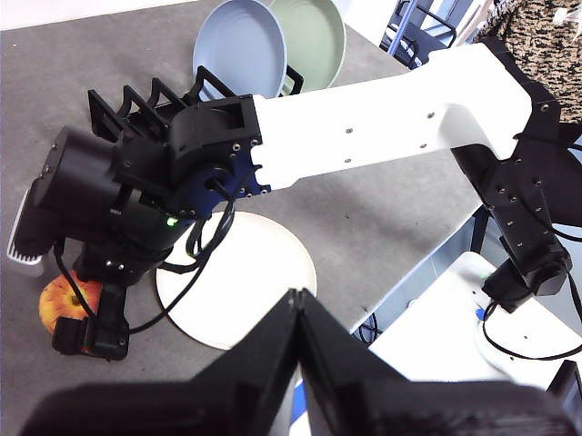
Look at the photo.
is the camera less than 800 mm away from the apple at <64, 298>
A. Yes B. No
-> A
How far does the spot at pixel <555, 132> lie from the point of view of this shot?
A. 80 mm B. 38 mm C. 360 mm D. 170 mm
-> C
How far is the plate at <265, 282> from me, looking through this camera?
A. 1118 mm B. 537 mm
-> B
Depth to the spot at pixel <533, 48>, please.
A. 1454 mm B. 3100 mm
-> A
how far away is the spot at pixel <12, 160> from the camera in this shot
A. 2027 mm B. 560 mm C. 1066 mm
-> B
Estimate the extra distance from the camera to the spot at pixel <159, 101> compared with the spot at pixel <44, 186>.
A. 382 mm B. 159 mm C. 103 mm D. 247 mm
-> A
